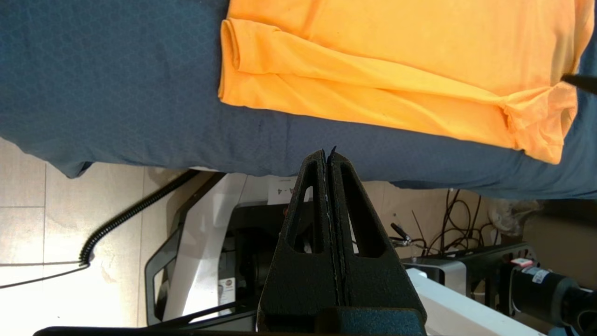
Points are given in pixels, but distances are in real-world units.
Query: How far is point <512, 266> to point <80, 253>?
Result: Somewhere around 92.9 cm.
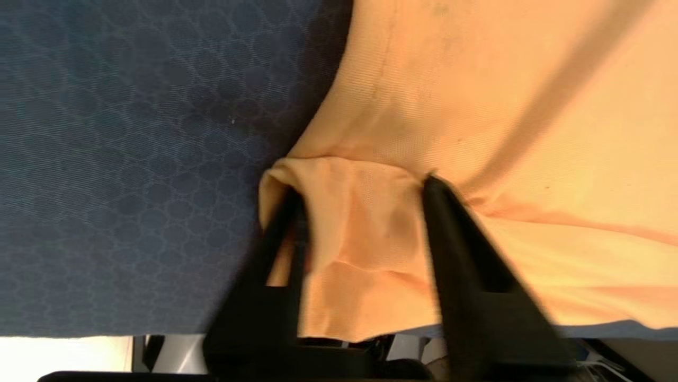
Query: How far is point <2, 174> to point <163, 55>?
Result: Somewhere around 5.0 cm.
